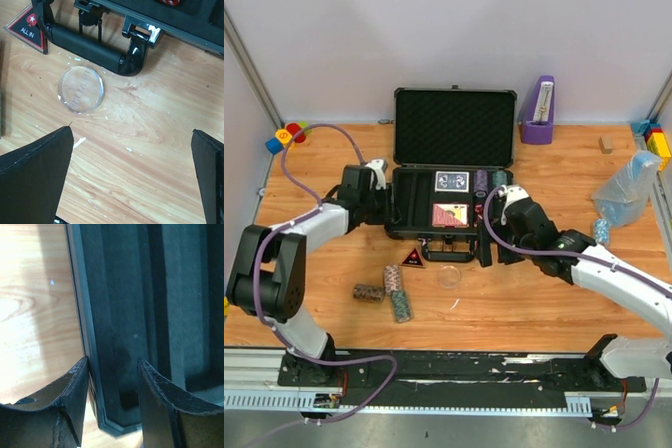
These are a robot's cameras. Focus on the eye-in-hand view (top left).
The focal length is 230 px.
Estimate the camera's range to the dark red triangle @ (29, 27). Use cm. About 29.1 cm
Please tell me the depth of the surface at (24, 31) as seen from the camera. Use cm. About 29.5 cm
Next, the distance between the surface at (41, 102) and the handle @ (85, 38). Use cm. About 11.0 cm
Give the depth of the surface at (148, 55) relative to the camera. Use cm. About 24.7 cm
Camera distance of the handle @ (85, 38), in cm? About 24.8 cm
Please tell me the depth of the surface at (176, 184) as seen from the camera. Use cm. About 25.6 cm
